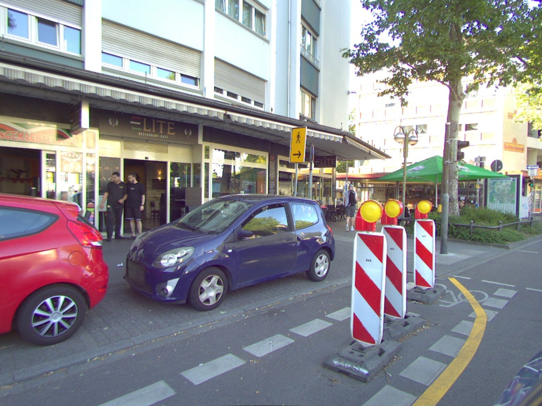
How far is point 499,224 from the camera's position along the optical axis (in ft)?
36.0

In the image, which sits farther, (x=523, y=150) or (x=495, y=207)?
(x=523, y=150)

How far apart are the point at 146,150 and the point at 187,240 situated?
6912 millimetres

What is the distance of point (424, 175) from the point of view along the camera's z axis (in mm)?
15786

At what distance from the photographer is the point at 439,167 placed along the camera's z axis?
45.9 feet

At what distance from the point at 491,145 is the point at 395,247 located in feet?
85.6

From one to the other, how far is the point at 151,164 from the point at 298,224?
40.2 feet

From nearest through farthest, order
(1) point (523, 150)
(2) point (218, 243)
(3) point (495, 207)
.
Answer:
(2) point (218, 243), (3) point (495, 207), (1) point (523, 150)

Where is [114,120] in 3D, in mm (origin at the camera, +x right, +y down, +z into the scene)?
(-4266, -2159, 9025)

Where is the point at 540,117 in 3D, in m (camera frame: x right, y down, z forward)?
(21.37, -6.56, 27.06)

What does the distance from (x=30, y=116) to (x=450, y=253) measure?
1075 centimetres

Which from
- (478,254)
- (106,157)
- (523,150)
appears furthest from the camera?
(523,150)

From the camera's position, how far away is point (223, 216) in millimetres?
5075

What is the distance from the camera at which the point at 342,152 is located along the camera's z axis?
18.8 meters

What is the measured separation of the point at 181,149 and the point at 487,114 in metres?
29.3

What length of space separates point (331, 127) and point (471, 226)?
5535mm

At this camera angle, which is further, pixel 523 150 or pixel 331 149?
pixel 523 150

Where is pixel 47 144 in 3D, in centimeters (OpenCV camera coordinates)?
(-540, -136, 801)

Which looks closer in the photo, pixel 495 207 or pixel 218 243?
pixel 218 243

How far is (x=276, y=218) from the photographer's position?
256 inches

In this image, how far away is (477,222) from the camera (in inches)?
453

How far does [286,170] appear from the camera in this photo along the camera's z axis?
16.1 metres

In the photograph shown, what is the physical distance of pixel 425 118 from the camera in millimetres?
32039
